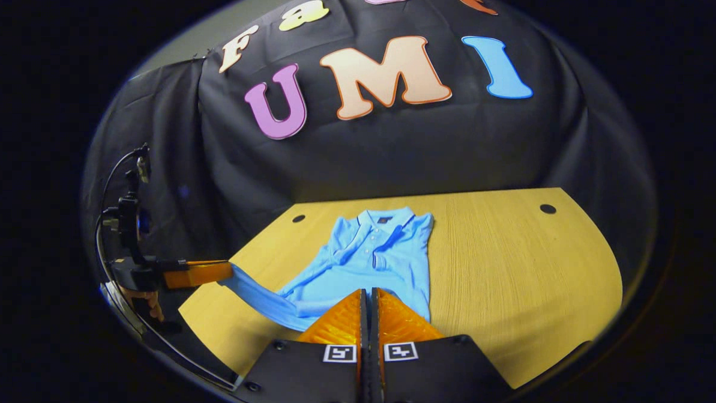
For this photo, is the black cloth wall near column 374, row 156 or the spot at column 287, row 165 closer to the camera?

The black cloth wall near column 374, row 156

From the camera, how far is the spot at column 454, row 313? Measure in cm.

21.7 centimeters

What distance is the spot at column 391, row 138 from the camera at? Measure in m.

0.562 meters

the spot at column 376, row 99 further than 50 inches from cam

No

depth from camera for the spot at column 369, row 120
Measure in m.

0.550 meters

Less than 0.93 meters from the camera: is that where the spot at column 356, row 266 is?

Yes

